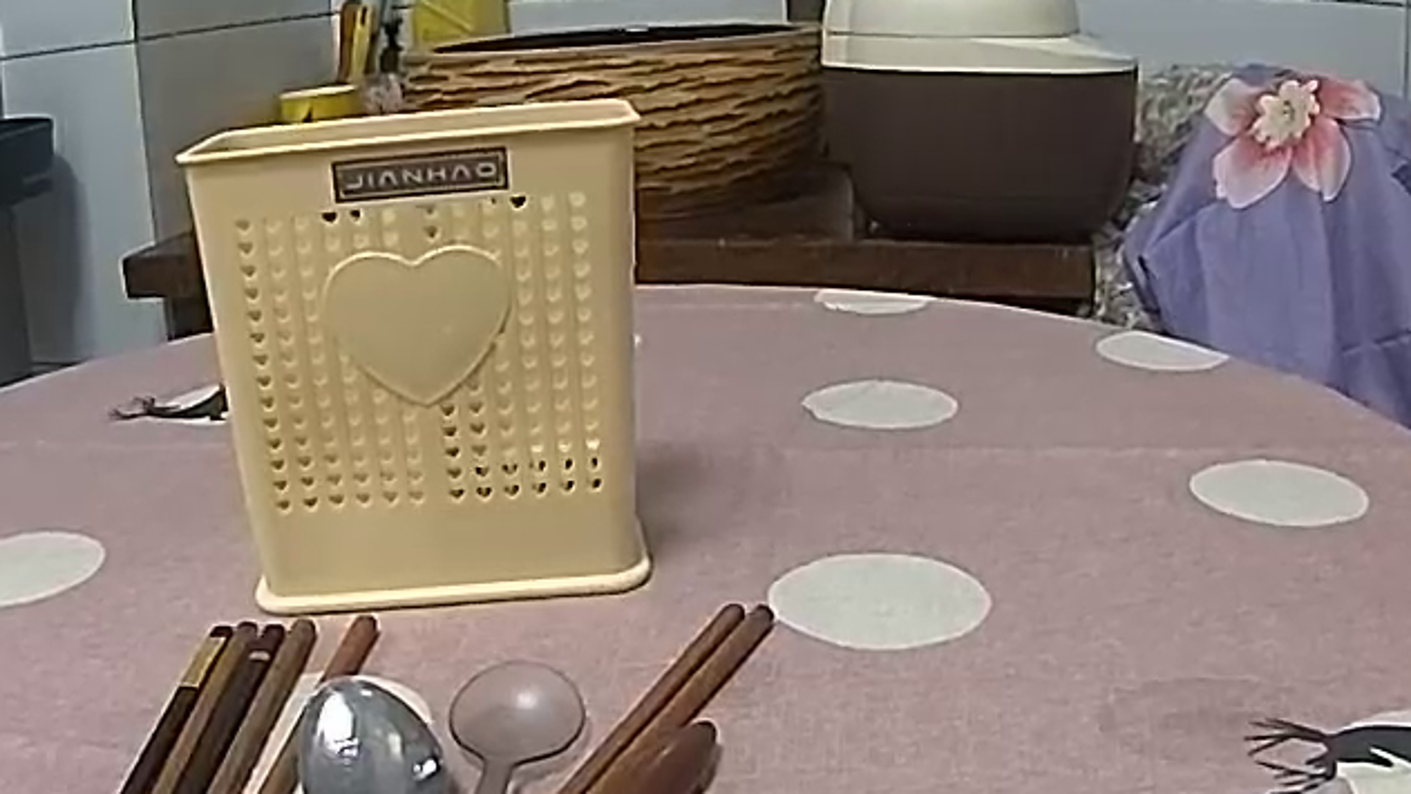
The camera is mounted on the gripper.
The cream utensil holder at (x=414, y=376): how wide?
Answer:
I'd estimate 13.0 centimeters.
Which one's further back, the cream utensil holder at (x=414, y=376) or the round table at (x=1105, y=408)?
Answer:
That would be the round table.
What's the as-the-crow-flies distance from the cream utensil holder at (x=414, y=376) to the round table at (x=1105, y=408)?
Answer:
Roughly 33.1 centimeters in a straight line.
